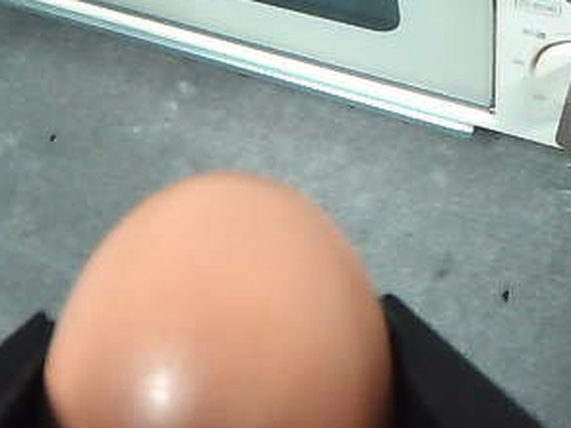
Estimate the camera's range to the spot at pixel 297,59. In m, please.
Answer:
Approximately 0.366 m.
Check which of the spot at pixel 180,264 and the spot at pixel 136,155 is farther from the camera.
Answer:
The spot at pixel 136,155 is the more distant one.
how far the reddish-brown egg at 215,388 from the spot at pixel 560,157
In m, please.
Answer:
Straight line: 0.300 m.
